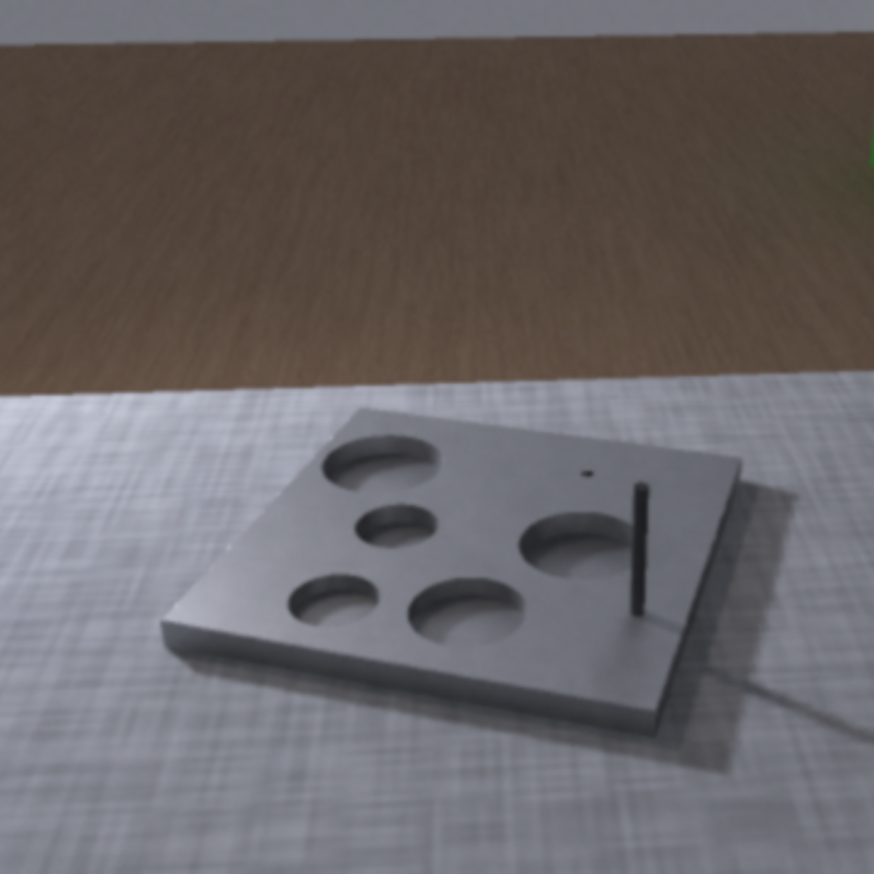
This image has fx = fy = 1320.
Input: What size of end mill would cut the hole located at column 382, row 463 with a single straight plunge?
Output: 0.05 m
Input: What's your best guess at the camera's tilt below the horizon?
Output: 28°
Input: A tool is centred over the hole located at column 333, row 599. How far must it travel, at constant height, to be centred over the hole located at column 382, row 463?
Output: 0.10 m
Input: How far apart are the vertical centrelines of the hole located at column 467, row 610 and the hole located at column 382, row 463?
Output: 0.11 m
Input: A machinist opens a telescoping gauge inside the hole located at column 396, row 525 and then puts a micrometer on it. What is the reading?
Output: 0.03 m
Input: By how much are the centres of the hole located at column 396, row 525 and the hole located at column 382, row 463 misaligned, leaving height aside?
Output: 0.05 m
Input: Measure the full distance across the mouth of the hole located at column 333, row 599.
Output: 0.03 m
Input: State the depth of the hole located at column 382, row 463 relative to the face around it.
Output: 0.01 m
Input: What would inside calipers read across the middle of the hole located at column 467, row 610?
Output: 0.04 m
